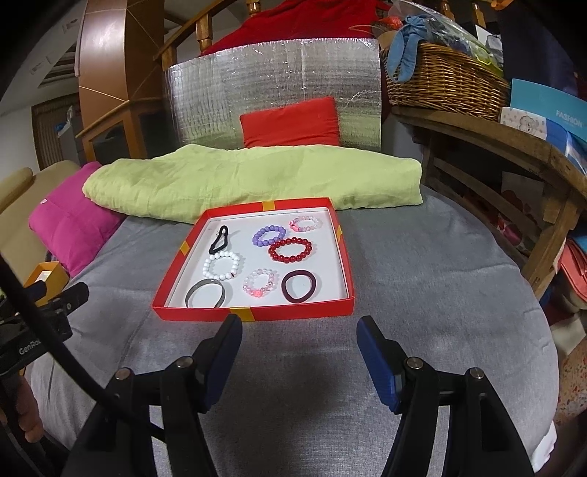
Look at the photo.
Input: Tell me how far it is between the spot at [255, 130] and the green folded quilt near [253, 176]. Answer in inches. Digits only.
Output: 20.8
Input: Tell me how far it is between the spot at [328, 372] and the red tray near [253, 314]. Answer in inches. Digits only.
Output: 4.2
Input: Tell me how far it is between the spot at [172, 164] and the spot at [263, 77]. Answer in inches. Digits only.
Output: 22.4
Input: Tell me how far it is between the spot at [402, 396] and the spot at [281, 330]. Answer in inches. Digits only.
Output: 7.8
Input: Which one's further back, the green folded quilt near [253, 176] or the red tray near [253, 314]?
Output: green folded quilt
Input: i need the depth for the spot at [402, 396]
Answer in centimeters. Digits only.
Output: 6.3
